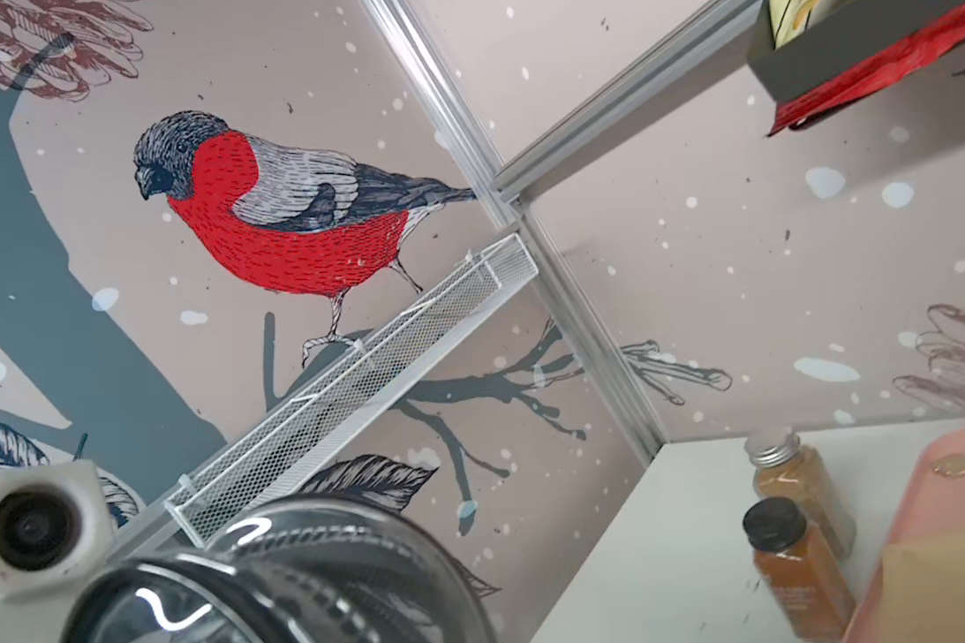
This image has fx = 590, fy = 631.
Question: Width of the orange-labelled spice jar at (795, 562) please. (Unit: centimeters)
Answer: roughly 5.0 centimeters

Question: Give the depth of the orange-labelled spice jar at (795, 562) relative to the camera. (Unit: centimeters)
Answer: roughly 43.9 centimeters

